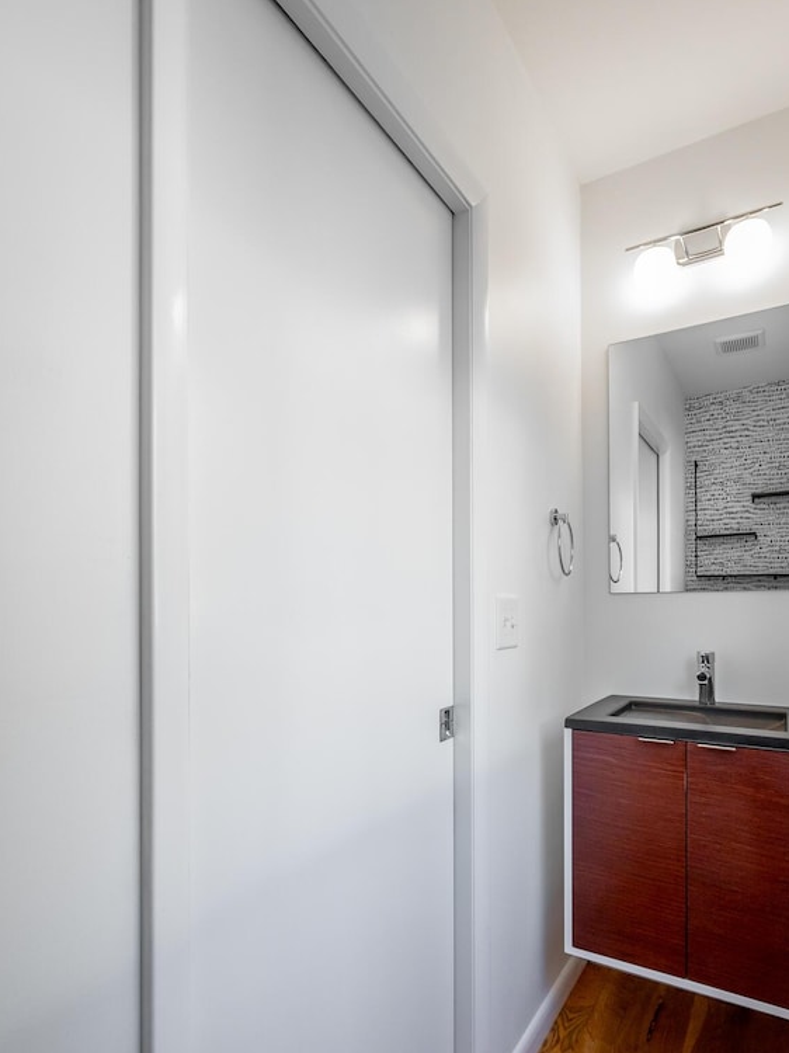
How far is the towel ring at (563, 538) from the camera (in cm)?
197.9
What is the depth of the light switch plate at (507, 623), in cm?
160.1
